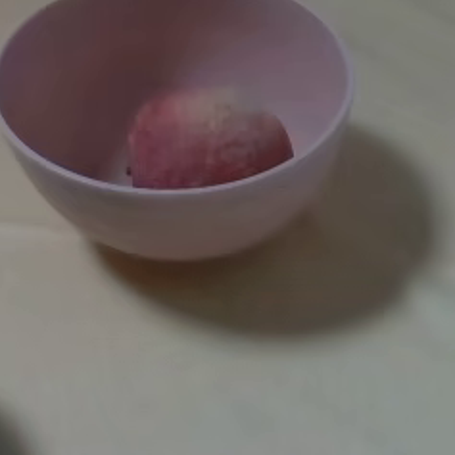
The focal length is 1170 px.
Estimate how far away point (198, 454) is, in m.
0.451
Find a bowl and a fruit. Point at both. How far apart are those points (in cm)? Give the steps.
Bowl: pixel (75, 58), depth ≈ 52.9 cm
Fruit: pixel (208, 141), depth ≈ 47.7 cm
Difference across the image ≈ 8.1 cm
Depth difference = 52.9 - 47.7 = 5.2 cm
Distance = sqrt(difference across the image^2 + depth difference^2) = sqrt(8.1^2 + 5.2^2) = 9.6 cm
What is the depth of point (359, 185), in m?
0.557
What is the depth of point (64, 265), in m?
0.513
